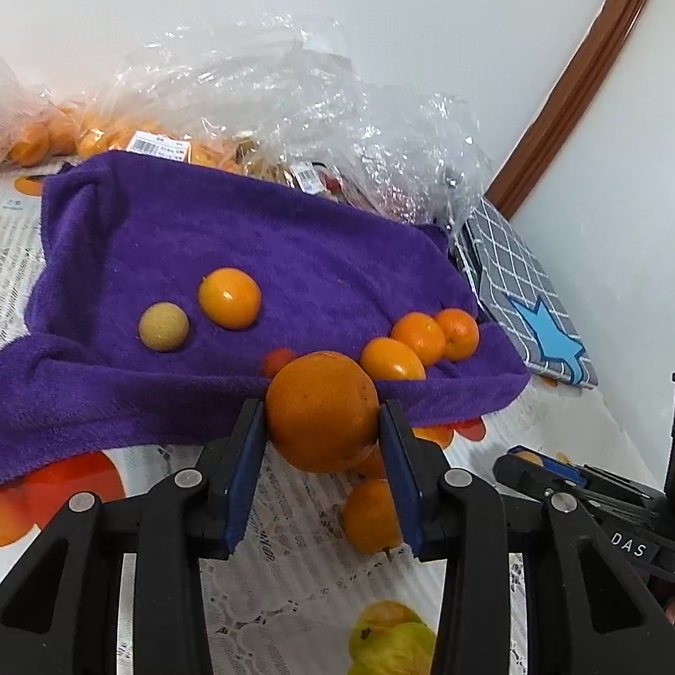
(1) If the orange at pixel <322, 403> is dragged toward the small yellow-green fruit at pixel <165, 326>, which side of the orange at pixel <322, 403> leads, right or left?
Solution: left
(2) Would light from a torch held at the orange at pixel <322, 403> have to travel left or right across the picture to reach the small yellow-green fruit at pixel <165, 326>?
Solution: left
